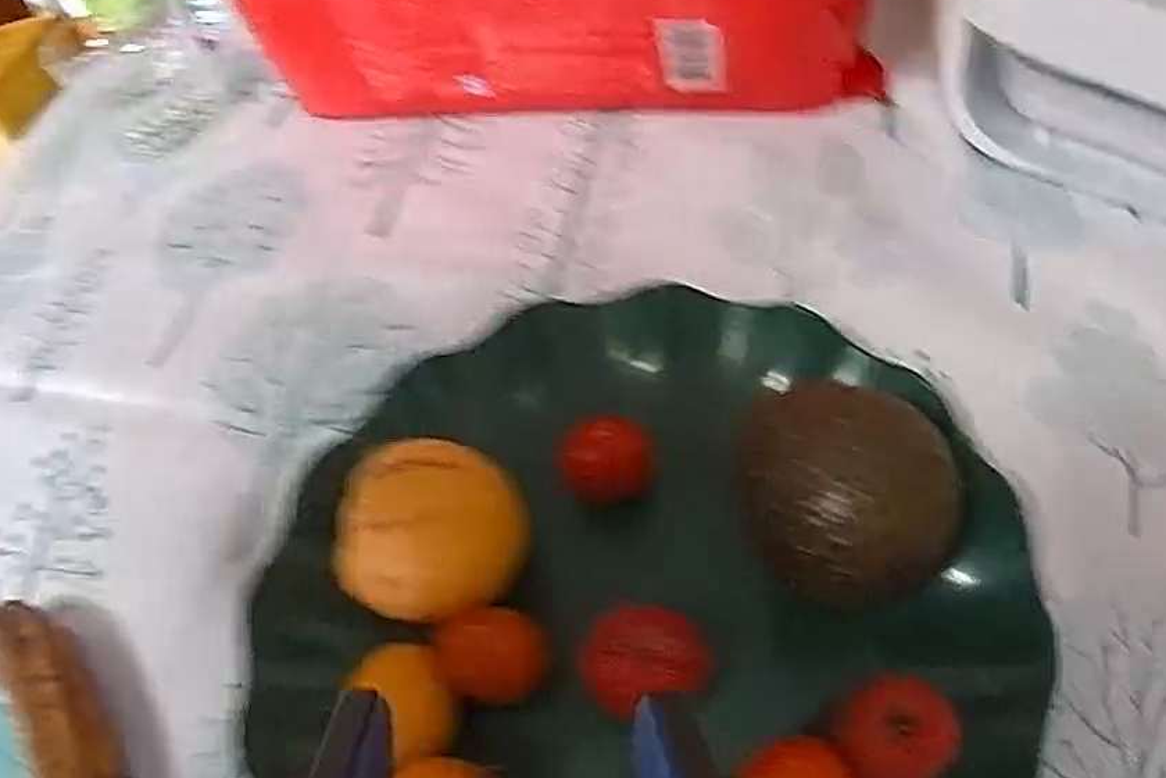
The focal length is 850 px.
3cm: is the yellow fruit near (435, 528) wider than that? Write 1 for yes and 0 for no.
1
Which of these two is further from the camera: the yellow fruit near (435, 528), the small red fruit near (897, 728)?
Of the yellow fruit near (435, 528) and the small red fruit near (897, 728), the one with the larger depth is the yellow fruit.
